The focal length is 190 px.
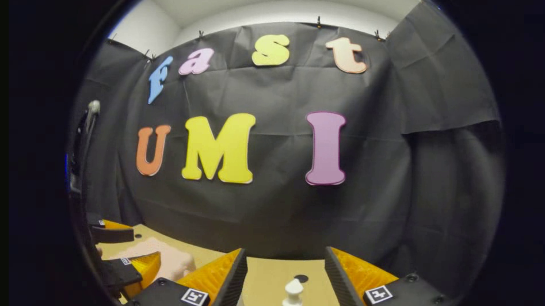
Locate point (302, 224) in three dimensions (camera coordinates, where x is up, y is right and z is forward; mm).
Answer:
(-308, 116, 677)

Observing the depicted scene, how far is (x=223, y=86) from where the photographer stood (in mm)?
771

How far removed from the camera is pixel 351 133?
677 mm

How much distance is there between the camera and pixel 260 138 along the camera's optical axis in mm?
719

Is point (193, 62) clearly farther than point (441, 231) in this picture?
Yes

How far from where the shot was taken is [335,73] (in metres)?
0.705

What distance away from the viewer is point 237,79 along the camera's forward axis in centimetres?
76.6

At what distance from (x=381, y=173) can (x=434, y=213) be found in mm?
310

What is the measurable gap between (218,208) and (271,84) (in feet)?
2.021

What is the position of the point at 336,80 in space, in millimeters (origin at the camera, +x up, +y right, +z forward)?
(348, 252, 701)

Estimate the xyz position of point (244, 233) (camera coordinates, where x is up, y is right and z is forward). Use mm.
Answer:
(-368, -118, 708)

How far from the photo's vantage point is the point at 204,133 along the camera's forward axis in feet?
2.511

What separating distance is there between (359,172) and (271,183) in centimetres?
34.3

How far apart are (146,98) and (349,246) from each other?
123.9cm

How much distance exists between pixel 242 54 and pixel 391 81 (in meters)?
0.688

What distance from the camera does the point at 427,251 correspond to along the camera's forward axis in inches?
18.84

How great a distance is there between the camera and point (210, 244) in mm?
731

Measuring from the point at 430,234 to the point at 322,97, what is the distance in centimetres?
77.8

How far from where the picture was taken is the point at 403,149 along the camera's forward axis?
660 mm

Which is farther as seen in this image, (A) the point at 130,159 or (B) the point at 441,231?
(A) the point at 130,159
